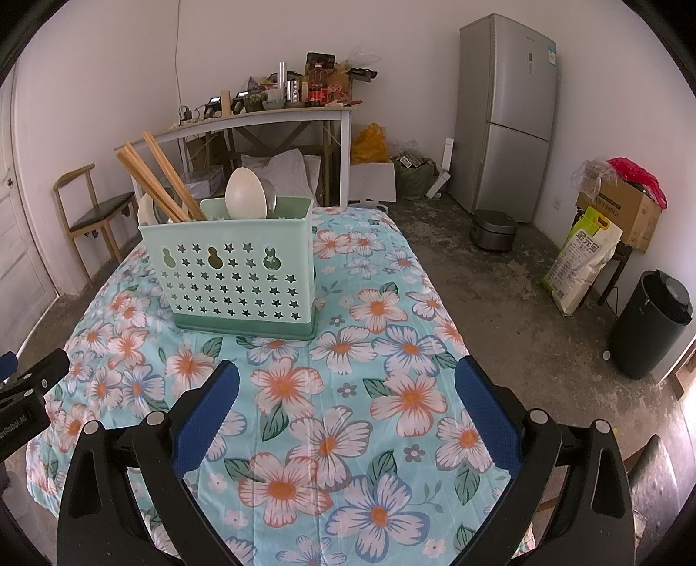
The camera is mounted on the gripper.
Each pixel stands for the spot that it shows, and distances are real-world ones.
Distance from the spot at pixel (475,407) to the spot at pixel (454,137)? Roughly 2.42 metres.
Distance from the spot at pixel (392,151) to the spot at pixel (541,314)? Roughly 1.71 metres.
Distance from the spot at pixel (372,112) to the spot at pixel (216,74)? Roughly 1.46 metres.
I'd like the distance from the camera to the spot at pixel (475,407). Roughly 0.08 metres.
